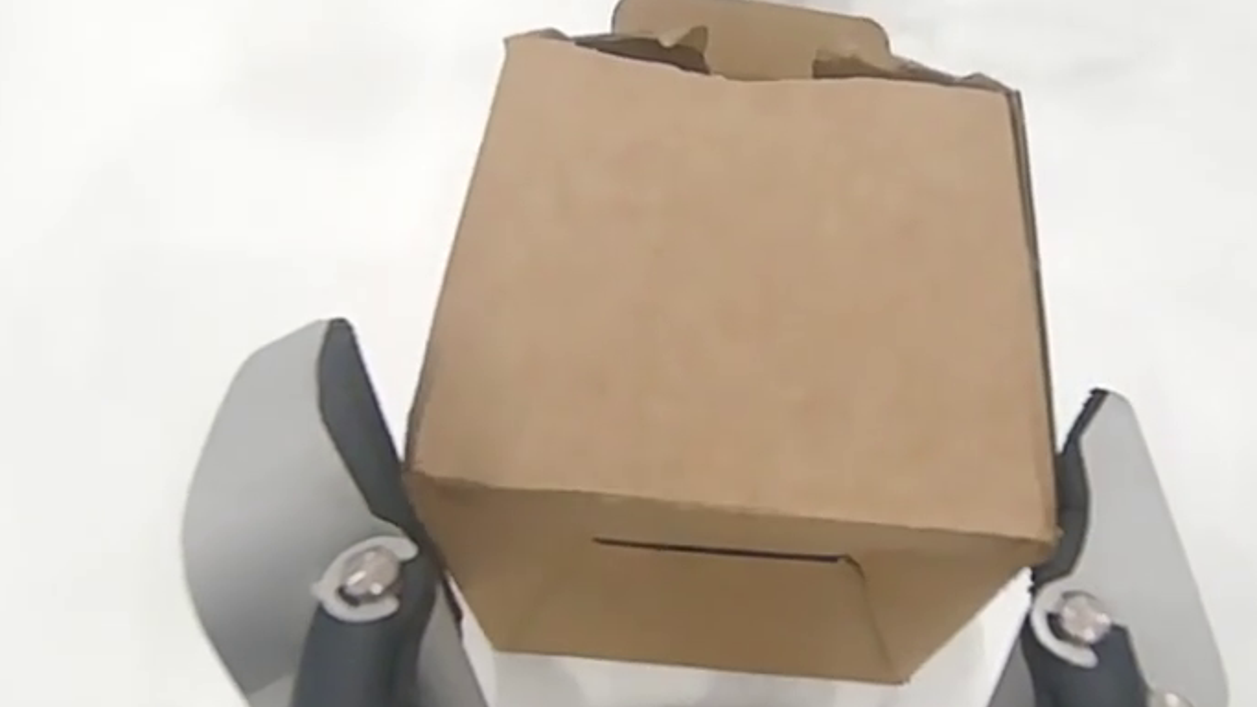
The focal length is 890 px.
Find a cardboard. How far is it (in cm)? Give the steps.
Location: (733, 405)
Endpoints: (436, 307), (1045, 360)
Apparent size = √((1045 - 436)² + (360 - 307)²) = 611 px
True size ≈ 7.4 cm
Depth = focal length × true size / apparent size = 890 × 7.4 / 611 = 10.8 cm
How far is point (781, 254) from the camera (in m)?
0.113
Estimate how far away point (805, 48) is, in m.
0.137
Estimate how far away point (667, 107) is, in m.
0.125
